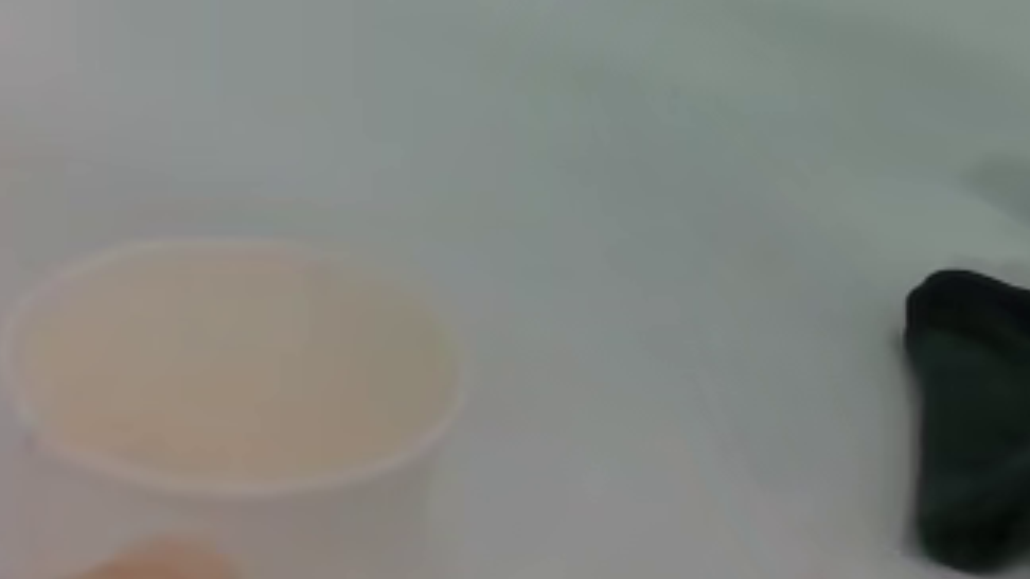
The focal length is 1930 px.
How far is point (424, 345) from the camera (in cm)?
31.0
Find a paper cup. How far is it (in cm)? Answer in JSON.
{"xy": [233, 402], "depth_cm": 32.4}
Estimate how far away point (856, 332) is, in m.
0.53
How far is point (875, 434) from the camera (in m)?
0.48
